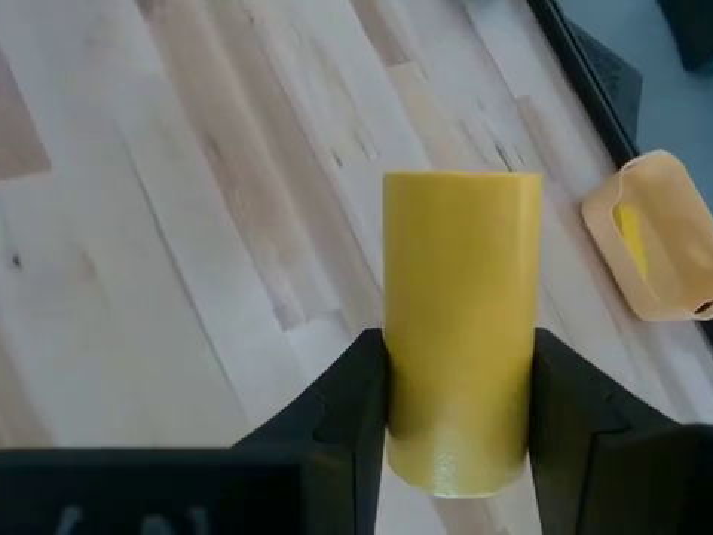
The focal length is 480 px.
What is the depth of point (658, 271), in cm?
49.2
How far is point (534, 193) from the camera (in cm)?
8.5
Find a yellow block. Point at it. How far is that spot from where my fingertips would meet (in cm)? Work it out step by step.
Where the fingertips would meet: at (436, 351), depth: about 10.9 cm
Yellow block: at (459, 321), depth: about 8.4 cm
Forward = object depth - fingertip depth = 8.4 - 10.9 = -2.5 cm
Right of the fingertips: about 0.2 cm
Down from the fingertips: about -0.9 cm
Total distance = sqrt(forward^2 + right^2 + down^2) = sqrt((-2.5)^2 + 0.2^2 + (-0.9)^2) = 2.7 cm
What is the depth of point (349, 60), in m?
0.401
